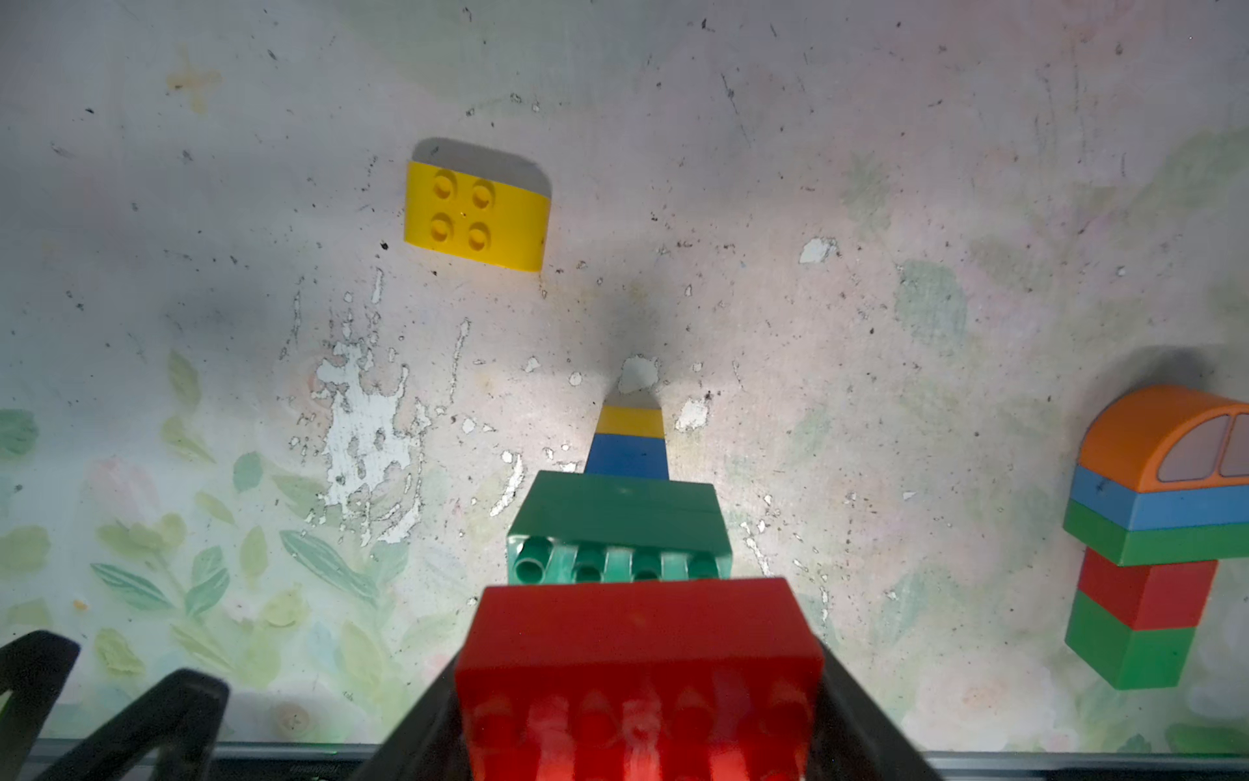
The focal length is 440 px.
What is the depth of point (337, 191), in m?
0.210
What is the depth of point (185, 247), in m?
0.218
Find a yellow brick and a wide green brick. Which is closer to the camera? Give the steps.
Yellow brick: at (475, 218), depth ≈ 19.1 cm
Wide green brick: at (596, 527), depth ≈ 11.8 cm
Comparison: 11.8 < 19.1
Closer to the camera: wide green brick
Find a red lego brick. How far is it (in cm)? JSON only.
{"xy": [1147, 603], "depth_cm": 22.4}
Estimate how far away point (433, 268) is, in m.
0.218
